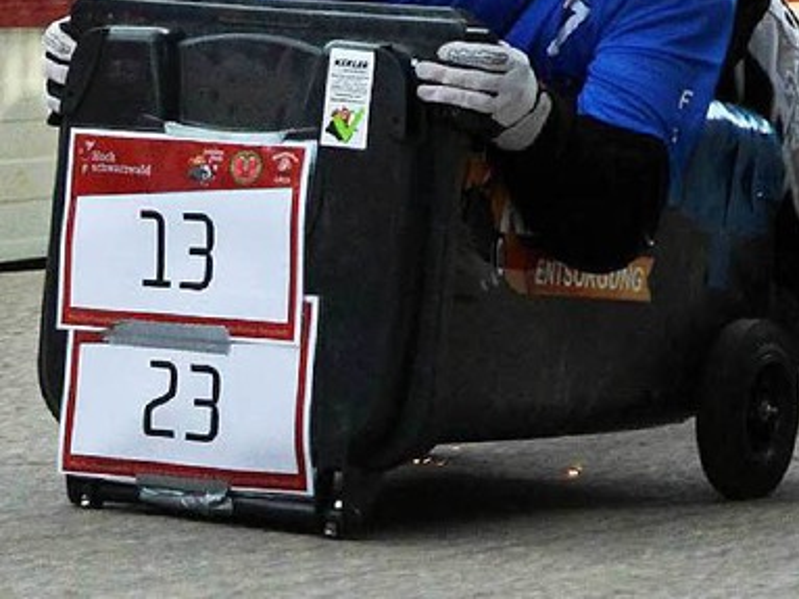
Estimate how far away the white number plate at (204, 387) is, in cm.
946.9
